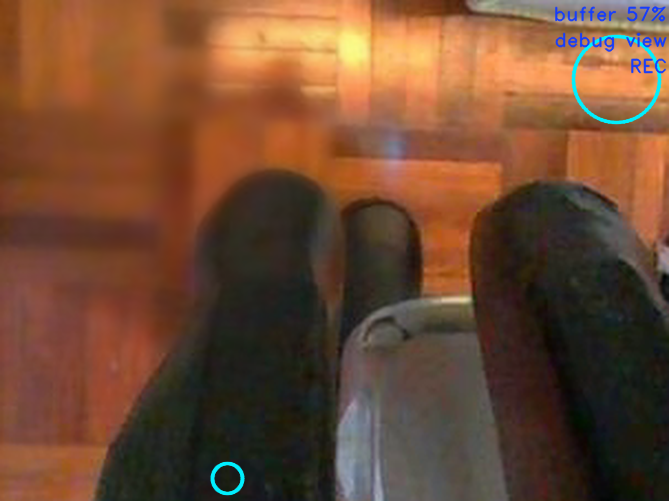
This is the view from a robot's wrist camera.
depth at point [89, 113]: 26 inches
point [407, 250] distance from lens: 26 inches
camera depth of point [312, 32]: 25 inches
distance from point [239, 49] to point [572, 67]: 10 inches
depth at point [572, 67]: 26 inches
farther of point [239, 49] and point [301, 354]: point [239, 49]
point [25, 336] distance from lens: 27 inches
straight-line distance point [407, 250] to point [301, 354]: 23 inches
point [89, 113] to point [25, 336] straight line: 7 inches
